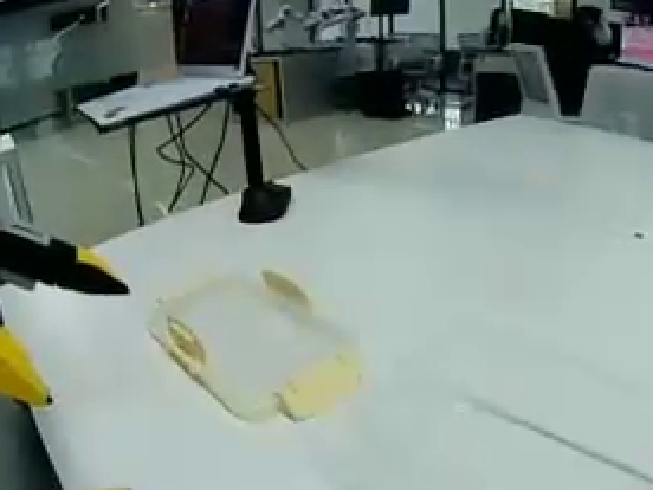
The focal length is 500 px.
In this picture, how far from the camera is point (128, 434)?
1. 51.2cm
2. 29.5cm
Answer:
2
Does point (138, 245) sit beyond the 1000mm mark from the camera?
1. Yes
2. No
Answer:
2
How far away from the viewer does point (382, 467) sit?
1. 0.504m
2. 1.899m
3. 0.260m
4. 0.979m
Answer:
3
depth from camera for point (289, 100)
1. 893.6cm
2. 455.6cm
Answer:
2
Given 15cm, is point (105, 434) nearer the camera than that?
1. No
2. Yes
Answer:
1
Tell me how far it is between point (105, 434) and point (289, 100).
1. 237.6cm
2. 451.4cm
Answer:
2
